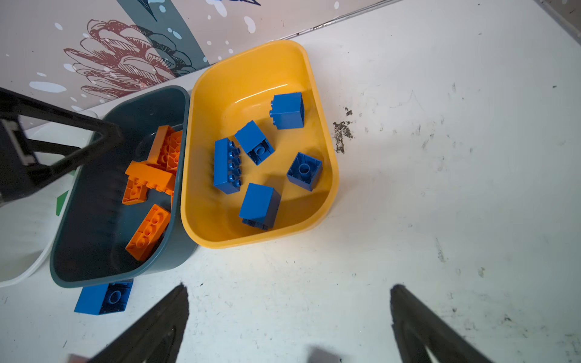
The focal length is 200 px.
Measured only along the gripper's pointing direction, how far away from the fingertips is the blue brick at (227,160)? Tell me briefly.
Approx. 18.0 cm.
Give the straight-line distance between the blue lego at (259,209) and the tool tip. Tell me briefly.
Around 13.2 cm to the blue lego at (259,209).
Which is closer to the hand's fingertips, the yellow tub at (234,91) or the orange brick at (154,224)? Tell me briefly.
The orange brick is the closer one.
Which way is the blue brick at (227,160) from the fingertips, left or right, and how far? Tell me briefly.
Just about 7.7 cm to the left.
